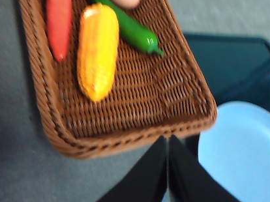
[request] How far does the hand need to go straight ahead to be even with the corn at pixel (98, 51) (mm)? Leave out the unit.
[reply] 210
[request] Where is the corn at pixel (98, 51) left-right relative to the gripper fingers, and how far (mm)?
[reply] left by 78
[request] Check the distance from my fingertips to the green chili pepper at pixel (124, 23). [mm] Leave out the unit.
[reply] 299
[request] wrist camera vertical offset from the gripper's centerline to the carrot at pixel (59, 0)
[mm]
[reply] up by 27
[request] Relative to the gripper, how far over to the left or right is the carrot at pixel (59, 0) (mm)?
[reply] left by 131
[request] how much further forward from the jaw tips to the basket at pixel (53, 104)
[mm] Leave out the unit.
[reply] 134
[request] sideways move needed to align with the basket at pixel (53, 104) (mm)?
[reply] left by 104
